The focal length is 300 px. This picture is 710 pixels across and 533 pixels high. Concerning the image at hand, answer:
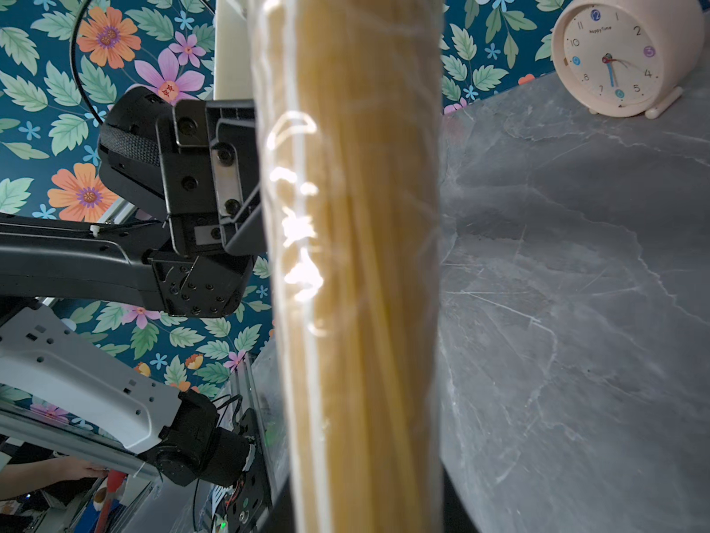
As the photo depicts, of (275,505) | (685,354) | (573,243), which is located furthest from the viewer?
(573,243)

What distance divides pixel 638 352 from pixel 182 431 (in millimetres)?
489

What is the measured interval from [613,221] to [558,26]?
0.666ft

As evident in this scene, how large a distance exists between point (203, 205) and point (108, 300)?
16.9 cm

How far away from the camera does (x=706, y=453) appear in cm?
15.5

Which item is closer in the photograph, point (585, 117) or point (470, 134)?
point (585, 117)

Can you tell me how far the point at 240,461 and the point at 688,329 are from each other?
0.52 meters

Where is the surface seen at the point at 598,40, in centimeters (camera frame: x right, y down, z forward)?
(24.3, -21.2, 28.0)

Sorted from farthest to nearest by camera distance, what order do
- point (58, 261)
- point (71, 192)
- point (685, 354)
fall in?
1. point (71, 192)
2. point (58, 261)
3. point (685, 354)

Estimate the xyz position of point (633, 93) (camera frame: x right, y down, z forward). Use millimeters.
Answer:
(284, -166, 286)

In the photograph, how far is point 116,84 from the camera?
0.59 m

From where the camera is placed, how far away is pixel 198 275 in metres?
0.24

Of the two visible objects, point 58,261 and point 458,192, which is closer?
point 58,261

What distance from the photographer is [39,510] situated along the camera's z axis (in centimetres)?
102.6

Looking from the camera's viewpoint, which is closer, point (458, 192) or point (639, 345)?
point (639, 345)

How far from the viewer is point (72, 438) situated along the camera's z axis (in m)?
0.59

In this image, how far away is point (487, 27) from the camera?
1.665 feet

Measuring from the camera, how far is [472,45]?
1.805 ft

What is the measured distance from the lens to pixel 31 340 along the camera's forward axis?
314 mm

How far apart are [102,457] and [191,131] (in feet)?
2.42

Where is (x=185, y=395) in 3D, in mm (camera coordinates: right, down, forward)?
(-236, 168, 432)

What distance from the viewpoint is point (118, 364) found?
37.1 cm

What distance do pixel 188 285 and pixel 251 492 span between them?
320 mm
